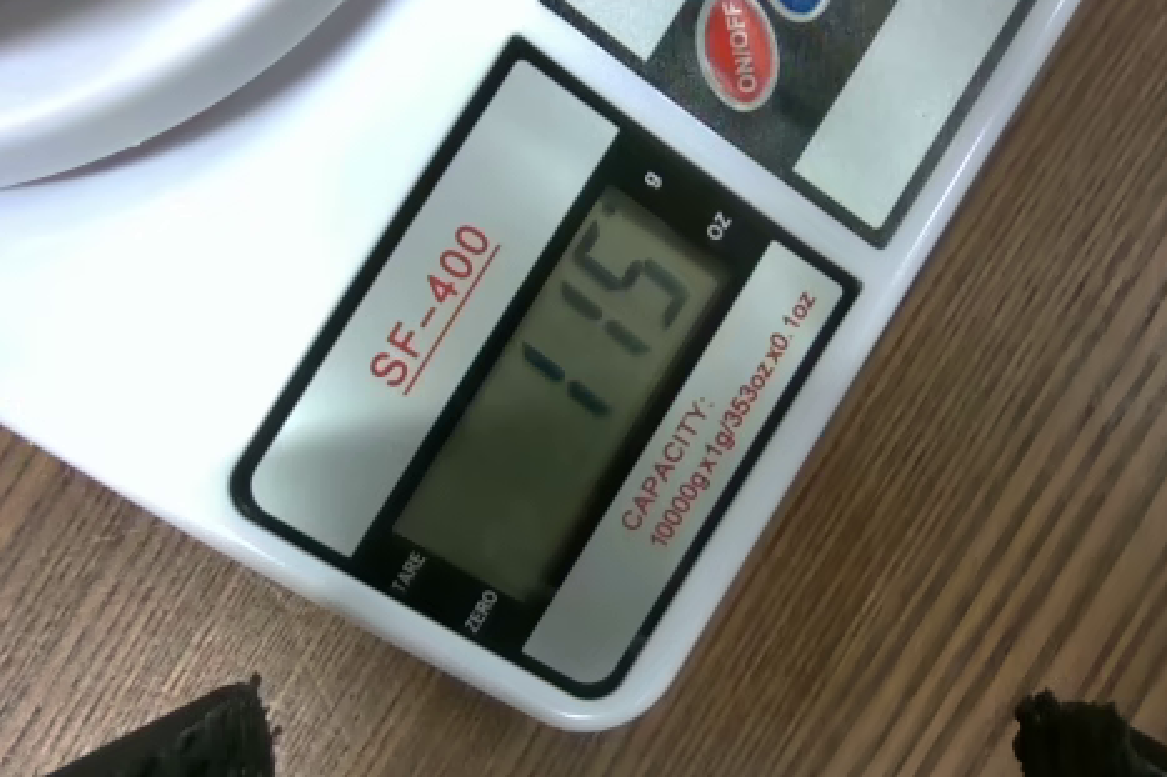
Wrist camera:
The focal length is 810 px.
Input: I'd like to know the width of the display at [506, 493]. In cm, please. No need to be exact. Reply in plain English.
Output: For the display at [506, 493], the width is 2 centimetres.
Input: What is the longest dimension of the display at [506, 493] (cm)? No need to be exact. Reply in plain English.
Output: Measured along its longest side, the display at [506, 493] is about 5 centimetres.
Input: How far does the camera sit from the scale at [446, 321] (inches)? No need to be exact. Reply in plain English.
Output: The scale at [446, 321] is at a depth of 4 inches.
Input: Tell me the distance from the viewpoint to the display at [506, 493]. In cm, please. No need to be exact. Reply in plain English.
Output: Relative to the camera, the display at [506, 493] sits at a depth of 10 centimetres.
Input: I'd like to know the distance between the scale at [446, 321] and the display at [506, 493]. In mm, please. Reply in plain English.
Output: The distance of the scale at [446, 321] from the display at [506, 493] is about 23 millimetres.
